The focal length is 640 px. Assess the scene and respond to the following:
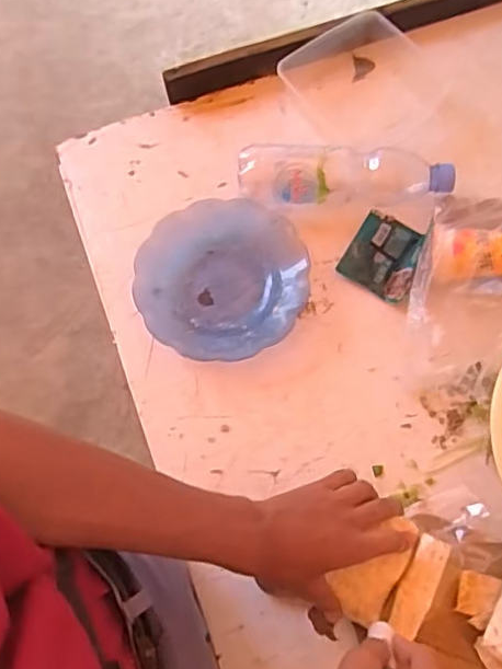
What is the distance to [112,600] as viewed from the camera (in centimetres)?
40.8

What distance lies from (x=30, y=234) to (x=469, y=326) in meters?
1.27

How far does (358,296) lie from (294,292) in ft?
0.27

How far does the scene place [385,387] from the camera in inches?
25.87

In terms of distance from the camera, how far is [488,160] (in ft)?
2.44

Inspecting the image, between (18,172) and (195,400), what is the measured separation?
4.164 ft

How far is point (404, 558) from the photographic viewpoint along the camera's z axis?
0.56 m

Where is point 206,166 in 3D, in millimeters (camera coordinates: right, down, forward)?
(-53, -201, 758)

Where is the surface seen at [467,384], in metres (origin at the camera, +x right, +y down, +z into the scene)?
(0.223, 0.051, 0.654)

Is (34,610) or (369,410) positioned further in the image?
(369,410)

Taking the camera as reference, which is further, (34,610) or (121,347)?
(121,347)

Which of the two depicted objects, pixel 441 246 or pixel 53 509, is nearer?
pixel 53 509

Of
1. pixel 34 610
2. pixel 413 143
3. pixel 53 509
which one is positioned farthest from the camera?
pixel 413 143

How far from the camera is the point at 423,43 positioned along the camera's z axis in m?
0.82

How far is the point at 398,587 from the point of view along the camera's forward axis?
1.805 ft

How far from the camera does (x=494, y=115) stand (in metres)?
0.77

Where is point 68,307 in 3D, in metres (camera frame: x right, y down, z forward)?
(-0.433, -0.067, 1.545)

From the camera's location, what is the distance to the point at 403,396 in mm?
653

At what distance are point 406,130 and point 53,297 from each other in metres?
1.06

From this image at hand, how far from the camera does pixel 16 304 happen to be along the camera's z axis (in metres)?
1.57

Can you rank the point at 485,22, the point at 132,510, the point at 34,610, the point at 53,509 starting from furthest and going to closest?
the point at 485,22, the point at 132,510, the point at 53,509, the point at 34,610

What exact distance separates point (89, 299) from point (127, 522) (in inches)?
47.05

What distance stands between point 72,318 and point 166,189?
2.796ft
